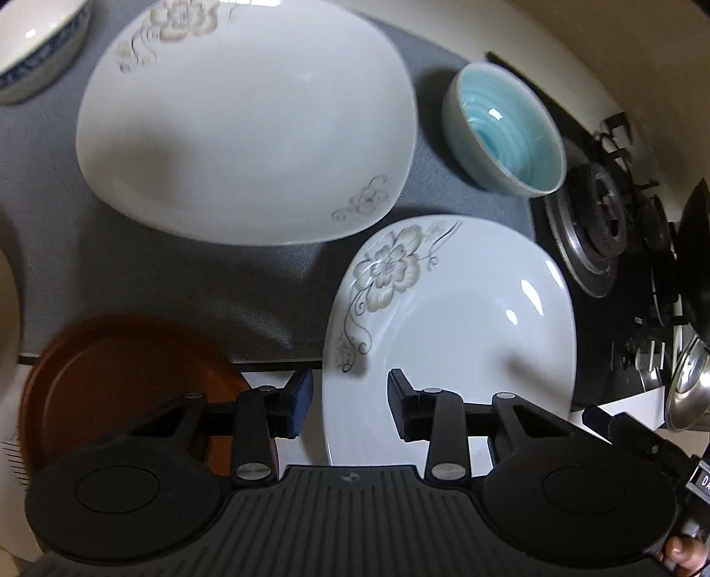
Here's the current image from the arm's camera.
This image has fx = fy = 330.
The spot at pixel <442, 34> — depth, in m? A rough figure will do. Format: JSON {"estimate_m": 0.28}
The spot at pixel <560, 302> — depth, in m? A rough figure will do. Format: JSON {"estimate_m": 0.26}
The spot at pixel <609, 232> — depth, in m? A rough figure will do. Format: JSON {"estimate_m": 0.31}
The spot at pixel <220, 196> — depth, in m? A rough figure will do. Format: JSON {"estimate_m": 0.17}
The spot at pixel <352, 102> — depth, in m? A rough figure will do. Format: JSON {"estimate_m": 0.21}
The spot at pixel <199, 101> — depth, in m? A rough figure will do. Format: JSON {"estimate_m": 0.17}
